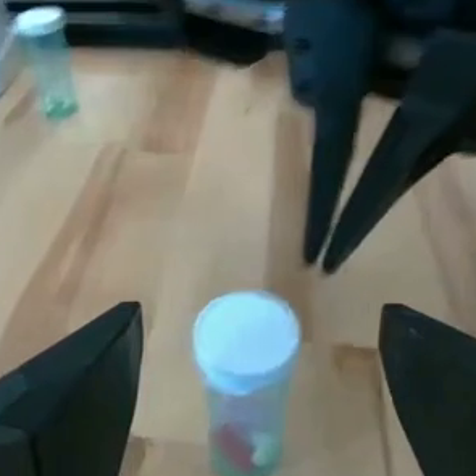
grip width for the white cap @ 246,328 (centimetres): 2.6
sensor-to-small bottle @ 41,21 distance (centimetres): 30.5
